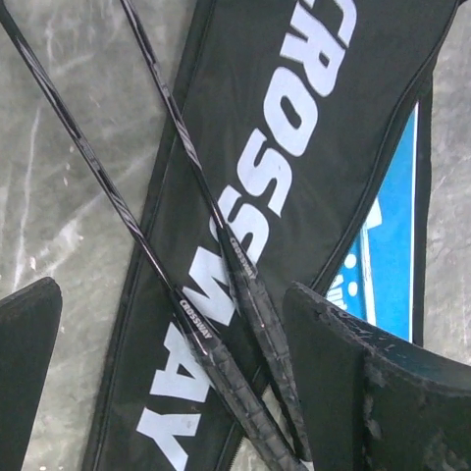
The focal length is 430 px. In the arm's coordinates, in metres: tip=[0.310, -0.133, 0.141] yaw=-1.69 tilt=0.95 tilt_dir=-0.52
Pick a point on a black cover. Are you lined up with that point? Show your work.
Black cover: pixel (299, 206)
Spot straight below the gripper: (78, 257)
Gap right in the picture ≈ 0.155 m
Gap up in the picture ≈ 0.035 m
Picture right, in the arm's axes = (cos(yaw), sin(yaw)) = (cos(-1.69), sin(-1.69)) = (-0.119, -0.993)
Picture up, in the arm's axes = (-sin(yaw), cos(yaw)) = (0.993, -0.119)
Move = gap right × picture right + gap up × picture up = 0.155 × (-0.119, -0.993) + 0.035 × (0.993, -0.119) = (0.016, -0.158) m
Goal = tip + move = (0.310, -0.133) + (0.016, -0.158) = (0.326, -0.291) m
Length of the move = √(0.016² + (-0.158)²) = 0.159 m
Lined up (within 0.02 m)? 0.159 ≥ 0.02, so no
